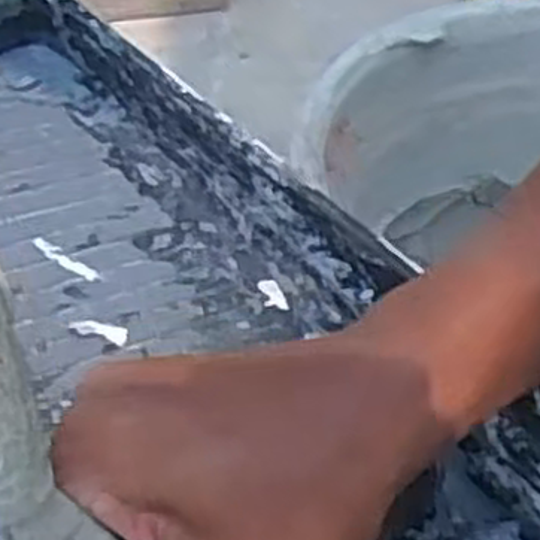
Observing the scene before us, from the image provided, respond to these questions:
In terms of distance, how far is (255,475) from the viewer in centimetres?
28.3

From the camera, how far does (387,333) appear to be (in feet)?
0.982

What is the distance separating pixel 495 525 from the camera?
0.388 meters

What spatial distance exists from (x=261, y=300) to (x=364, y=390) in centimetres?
14.4

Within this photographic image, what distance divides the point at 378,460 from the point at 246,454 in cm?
3.3

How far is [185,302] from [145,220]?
44 millimetres

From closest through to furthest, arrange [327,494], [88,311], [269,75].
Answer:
[327,494], [88,311], [269,75]

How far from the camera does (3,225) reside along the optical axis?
0.445m

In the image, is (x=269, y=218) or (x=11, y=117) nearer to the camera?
(x=269, y=218)

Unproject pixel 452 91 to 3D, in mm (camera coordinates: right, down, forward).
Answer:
(115, -112, 731)

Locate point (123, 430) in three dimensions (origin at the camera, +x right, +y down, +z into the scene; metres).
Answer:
(-0.037, 0.040, 0.290)

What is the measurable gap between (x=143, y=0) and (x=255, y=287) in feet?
1.852

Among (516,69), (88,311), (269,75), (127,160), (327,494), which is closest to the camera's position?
(327,494)

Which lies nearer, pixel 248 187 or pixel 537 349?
pixel 537 349

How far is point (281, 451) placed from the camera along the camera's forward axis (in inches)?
11.24

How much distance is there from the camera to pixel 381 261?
0.390 metres

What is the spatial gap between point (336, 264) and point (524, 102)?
370mm

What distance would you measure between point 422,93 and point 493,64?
0.047 metres

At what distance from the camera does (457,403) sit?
291 mm

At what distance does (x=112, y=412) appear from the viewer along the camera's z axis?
0.294 metres

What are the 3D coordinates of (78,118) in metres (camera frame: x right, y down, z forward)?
(-0.079, -0.062, 0.490)

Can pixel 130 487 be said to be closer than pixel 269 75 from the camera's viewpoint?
Yes

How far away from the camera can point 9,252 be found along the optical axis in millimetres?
436
